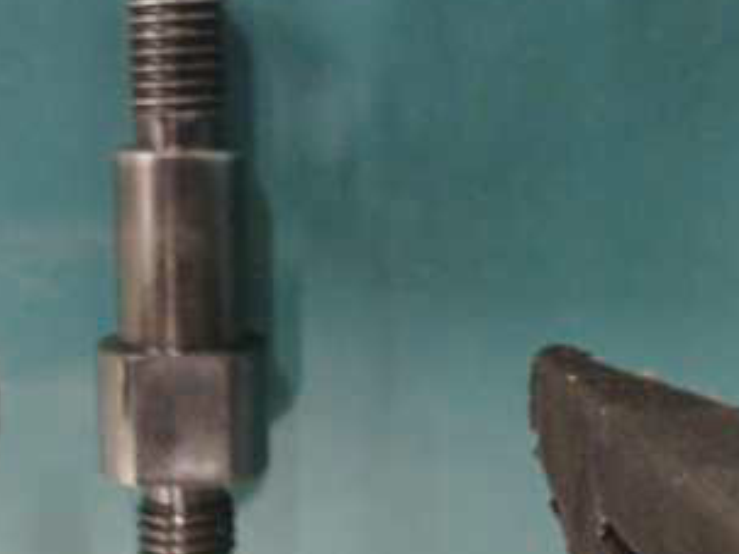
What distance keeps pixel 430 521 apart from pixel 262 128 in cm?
4.7

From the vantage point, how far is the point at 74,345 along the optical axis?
168 mm

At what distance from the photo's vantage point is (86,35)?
15.9cm

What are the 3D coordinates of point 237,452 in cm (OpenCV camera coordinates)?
(-1.3, 1.8, 16.1)

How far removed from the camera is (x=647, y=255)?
0.170 metres

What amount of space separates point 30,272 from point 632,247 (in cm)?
6.4

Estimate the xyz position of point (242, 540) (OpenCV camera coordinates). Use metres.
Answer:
(-0.014, 0.029, 0.173)

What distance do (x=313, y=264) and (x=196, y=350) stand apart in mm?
17

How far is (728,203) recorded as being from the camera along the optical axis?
0.554 ft

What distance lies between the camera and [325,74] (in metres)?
0.162

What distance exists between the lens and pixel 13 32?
0.159 meters

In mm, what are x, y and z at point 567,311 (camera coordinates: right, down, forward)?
(21, 4, 171)

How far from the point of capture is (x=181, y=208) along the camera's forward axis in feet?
0.510

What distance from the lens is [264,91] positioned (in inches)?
6.39

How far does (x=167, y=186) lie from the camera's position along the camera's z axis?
155 millimetres

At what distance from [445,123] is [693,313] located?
0.034m

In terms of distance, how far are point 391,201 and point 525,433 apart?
3.0cm
